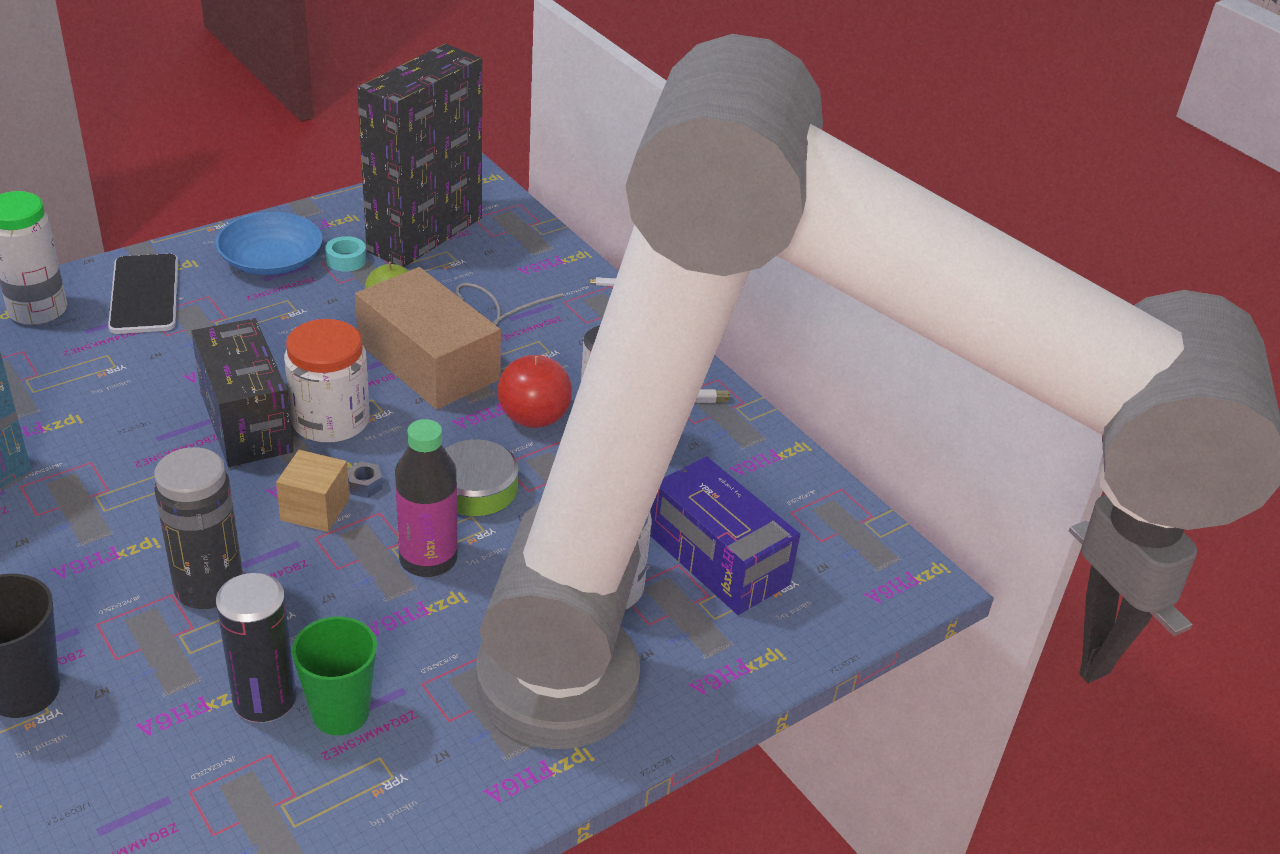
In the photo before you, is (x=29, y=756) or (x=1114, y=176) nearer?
(x=29, y=756)

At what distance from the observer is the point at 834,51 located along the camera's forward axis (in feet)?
12.588

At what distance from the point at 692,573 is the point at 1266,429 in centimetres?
62.8

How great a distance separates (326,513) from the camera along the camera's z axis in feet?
4.562

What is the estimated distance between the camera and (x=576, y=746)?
1.227m

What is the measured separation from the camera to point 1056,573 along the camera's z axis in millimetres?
1451

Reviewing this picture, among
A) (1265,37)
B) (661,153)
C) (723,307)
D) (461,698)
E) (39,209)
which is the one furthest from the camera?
(1265,37)

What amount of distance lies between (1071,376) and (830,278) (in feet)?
0.535

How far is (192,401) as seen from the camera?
1.540 metres

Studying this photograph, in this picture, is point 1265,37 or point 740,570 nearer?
point 740,570

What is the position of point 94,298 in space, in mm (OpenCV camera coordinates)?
(-626, -147, 1666)

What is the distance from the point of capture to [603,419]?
3.375ft

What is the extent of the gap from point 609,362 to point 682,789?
1.146m

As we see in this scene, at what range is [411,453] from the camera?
1295mm

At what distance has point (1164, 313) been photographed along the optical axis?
95.4 centimetres

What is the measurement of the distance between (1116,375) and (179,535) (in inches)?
30.99

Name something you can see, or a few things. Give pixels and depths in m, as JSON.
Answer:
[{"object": "bottle", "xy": [426, 503], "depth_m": 1.310}]

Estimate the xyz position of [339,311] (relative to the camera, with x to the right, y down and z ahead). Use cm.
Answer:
(-34.8, -13.4, 168.1)
